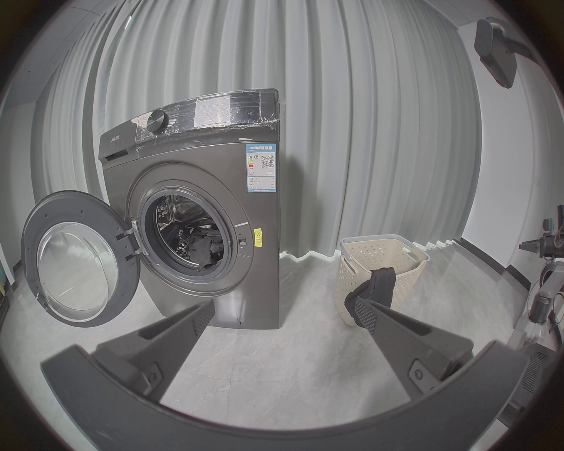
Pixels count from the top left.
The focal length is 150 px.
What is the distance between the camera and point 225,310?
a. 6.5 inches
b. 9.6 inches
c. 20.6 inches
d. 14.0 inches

c

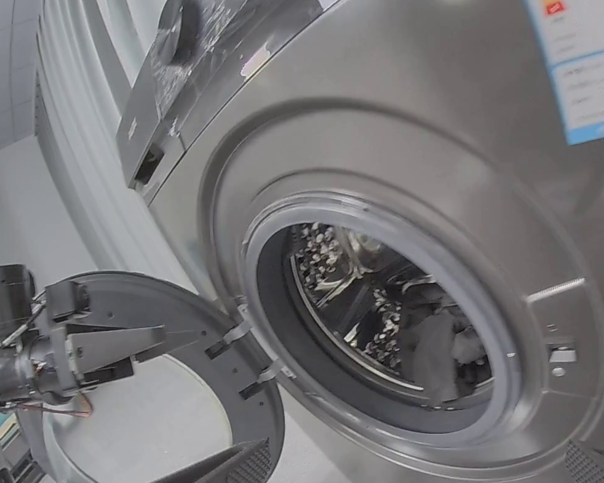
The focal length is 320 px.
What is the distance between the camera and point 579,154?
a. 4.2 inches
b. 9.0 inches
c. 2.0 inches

a

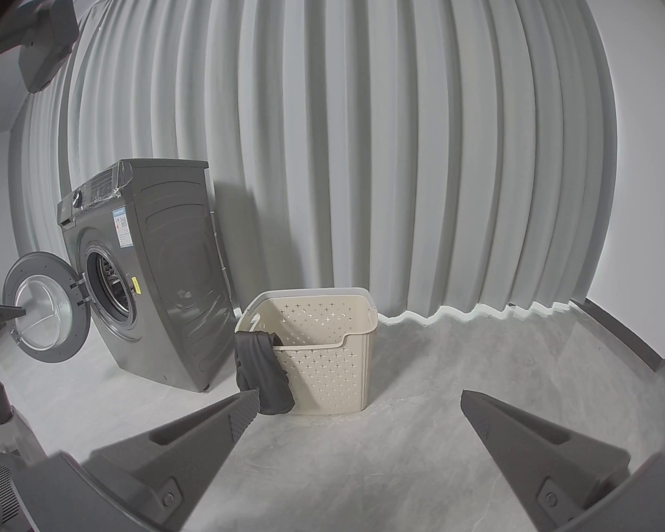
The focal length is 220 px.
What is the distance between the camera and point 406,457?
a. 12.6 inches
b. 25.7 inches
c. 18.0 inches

c

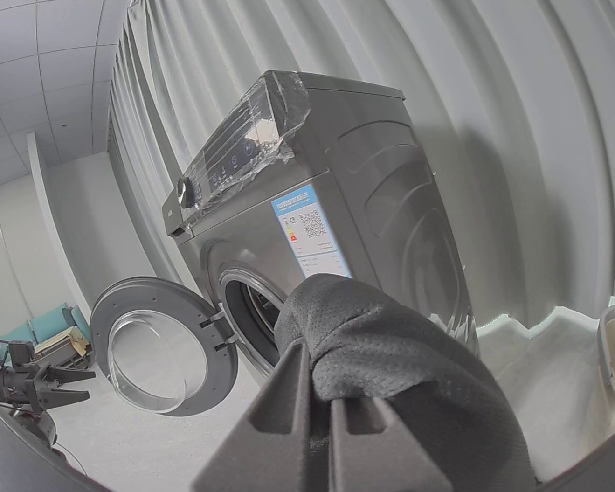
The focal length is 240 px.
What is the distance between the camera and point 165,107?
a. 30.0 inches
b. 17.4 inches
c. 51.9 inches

c

